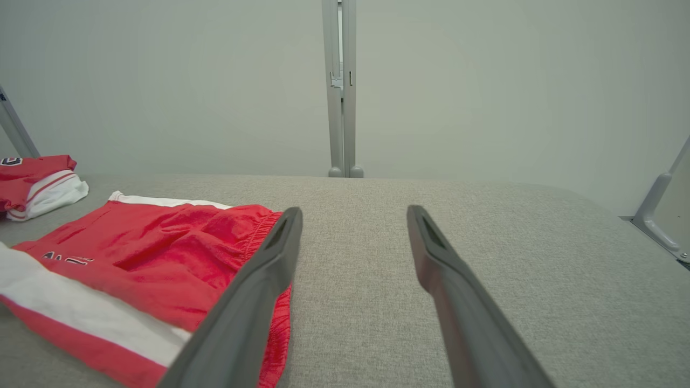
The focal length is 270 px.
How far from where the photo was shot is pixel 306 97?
0.671m

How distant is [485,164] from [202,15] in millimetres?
798

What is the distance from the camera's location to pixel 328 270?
24.6 centimetres

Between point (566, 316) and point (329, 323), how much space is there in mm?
190

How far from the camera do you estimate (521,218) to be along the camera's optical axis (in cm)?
32.5

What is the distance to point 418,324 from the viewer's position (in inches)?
7.97

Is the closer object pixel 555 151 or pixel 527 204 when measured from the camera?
pixel 527 204

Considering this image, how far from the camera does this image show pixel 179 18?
1.951 ft

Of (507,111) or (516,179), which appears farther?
(516,179)

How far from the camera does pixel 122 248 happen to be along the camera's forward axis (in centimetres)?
25.1

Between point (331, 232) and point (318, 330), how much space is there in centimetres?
11.3

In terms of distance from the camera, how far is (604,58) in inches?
22.89

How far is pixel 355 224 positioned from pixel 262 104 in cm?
51.3

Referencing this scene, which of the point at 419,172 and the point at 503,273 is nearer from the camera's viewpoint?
the point at 503,273

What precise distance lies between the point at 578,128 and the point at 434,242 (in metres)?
0.830

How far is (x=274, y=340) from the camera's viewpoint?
17.9 centimetres

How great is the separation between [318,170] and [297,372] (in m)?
0.624

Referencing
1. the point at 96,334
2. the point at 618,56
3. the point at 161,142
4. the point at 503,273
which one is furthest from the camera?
the point at 161,142

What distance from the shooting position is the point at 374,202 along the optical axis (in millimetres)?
355

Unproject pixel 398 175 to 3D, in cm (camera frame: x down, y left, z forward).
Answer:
(-5.1, -15.7, 76.8)

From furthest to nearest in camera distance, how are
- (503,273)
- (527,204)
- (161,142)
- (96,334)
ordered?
(161,142) → (527,204) → (503,273) → (96,334)

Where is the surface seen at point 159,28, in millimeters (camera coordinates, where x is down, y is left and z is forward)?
(-388, 436, 606)

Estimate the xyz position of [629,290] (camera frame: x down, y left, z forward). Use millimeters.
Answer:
(88, -259, 227)
